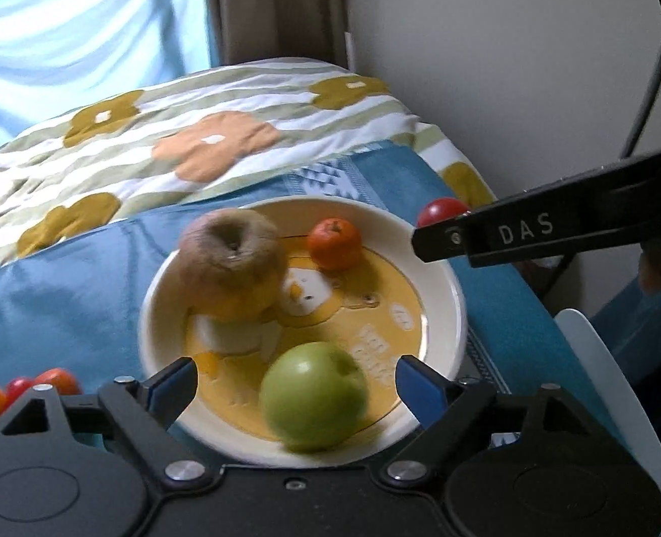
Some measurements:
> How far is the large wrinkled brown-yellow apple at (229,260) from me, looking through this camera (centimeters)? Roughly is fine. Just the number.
21
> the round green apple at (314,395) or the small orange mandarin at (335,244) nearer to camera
round green apple
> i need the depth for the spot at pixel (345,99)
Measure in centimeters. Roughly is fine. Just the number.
90
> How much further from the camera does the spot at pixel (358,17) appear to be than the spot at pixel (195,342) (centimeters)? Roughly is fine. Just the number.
92
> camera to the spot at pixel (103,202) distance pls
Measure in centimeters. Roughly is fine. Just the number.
65
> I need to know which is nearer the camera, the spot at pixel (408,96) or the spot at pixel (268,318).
spot at pixel (268,318)
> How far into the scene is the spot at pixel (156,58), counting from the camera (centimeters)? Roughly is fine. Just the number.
124
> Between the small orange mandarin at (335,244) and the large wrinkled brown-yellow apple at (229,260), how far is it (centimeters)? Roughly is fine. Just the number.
8
